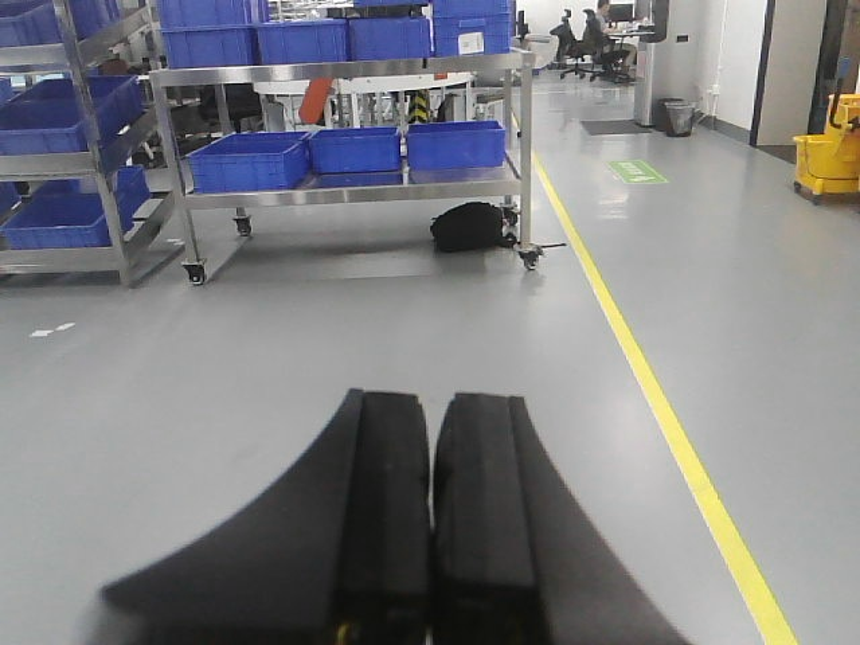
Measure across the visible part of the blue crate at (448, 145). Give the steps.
Physical size ≈ 43.0 cm
Edges: (407, 147), (504, 143)
Apparent size = √((504 - 407)² + (147 - 143)²) = 97 px
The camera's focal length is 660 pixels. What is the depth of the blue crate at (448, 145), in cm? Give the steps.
Depth = focal length × physical size / apparent size = 660 × 43.0 / 97 = 292.6 cm
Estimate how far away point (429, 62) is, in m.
2.526
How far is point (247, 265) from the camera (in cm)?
302.6
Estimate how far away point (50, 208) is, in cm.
304.2
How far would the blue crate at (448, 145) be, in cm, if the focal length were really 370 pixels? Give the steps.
Depth = focal length × physical size / apparent size = 370 × 43.0 / 97 = 164.0 cm
